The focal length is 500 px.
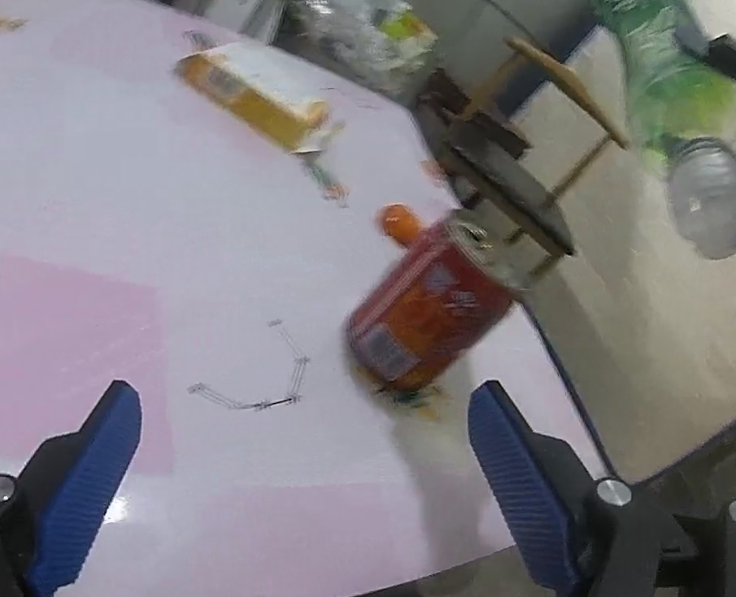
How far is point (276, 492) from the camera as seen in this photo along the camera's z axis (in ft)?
0.643

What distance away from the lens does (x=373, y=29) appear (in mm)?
1585

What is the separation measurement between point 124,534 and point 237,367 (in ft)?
0.327

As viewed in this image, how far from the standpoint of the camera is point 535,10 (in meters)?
1.686

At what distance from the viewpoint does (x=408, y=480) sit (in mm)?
249

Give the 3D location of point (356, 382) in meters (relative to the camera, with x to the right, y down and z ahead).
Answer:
(-0.006, 0.047, 0.275)

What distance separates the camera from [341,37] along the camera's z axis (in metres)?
1.546

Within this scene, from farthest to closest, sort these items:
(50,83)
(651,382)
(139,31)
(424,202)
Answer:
1. (651,382)
2. (424,202)
3. (139,31)
4. (50,83)

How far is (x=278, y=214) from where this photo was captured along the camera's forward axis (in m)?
0.335

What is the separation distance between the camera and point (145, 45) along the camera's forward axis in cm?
38.5

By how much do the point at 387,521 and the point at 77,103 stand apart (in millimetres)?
317

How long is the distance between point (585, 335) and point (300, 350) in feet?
5.077

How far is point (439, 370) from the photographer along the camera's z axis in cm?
28.3

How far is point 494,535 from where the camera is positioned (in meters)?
0.261

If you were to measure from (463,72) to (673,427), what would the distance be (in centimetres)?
148.7

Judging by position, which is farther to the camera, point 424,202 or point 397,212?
point 424,202

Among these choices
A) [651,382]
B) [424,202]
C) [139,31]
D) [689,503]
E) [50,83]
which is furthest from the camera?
[689,503]

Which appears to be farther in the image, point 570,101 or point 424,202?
point 570,101

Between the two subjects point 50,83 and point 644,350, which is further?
point 644,350

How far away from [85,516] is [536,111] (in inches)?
82.90

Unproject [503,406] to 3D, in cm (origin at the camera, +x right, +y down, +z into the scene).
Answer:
(3.0, 2.4, 10.5)

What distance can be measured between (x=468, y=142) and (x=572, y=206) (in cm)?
73.7

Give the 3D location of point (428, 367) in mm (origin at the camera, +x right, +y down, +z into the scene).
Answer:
(34, 38, 276)
